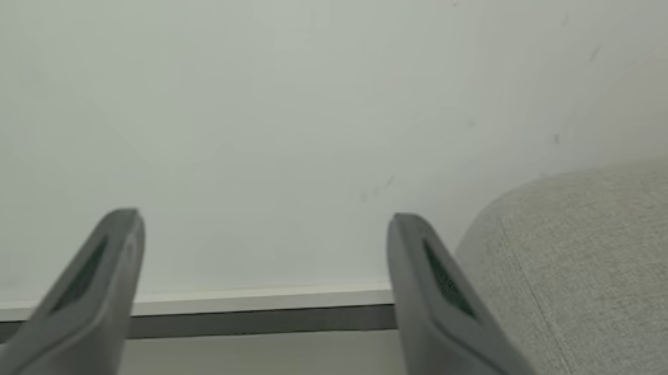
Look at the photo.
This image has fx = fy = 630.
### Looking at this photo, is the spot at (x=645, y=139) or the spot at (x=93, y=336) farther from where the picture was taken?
the spot at (x=645, y=139)

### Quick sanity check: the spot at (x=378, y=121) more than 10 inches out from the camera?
yes

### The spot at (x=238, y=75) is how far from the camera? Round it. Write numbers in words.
twenty-six inches

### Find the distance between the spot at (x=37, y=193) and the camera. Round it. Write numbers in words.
twenty-nine inches

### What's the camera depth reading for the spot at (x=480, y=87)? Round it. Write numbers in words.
twenty-seven inches

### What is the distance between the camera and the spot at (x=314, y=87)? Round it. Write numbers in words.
twenty-six inches

